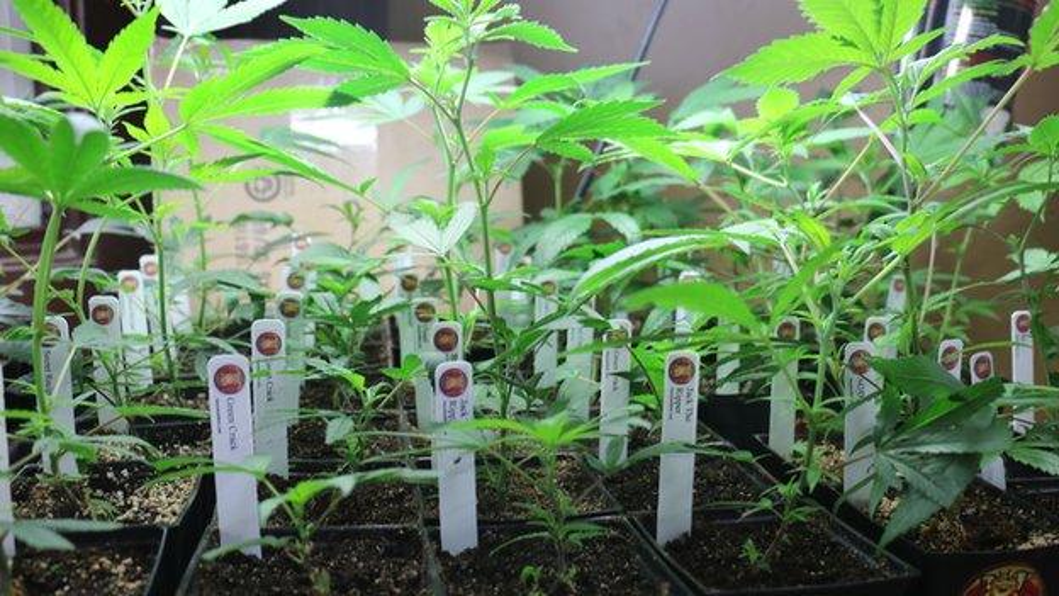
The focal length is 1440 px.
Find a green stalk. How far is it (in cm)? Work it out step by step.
Position in the image: (43, 301)
Edges: (38, 410), (53, 201)
Size in the image = √((53 - 38)² + (410 - 201)²) = 210 px
True size ≈ 8.9 cm
Distance = focal length × true size / size in the image = 1440 × 8.9 / 210 = 61.0 cm
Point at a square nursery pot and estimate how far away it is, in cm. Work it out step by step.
Position in the image: (506, 501)
Edges: (423, 496), (616, 501)
Size in the image = √((616 - 423)² + (501 - 496)²) = 193 px
True size ≈ 9.5 cm
Distance = focal length × true size / size in the image = 1440 × 9.5 / 193 = 70.9 cm
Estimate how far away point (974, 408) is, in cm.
63.3
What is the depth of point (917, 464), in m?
0.631
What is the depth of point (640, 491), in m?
0.742
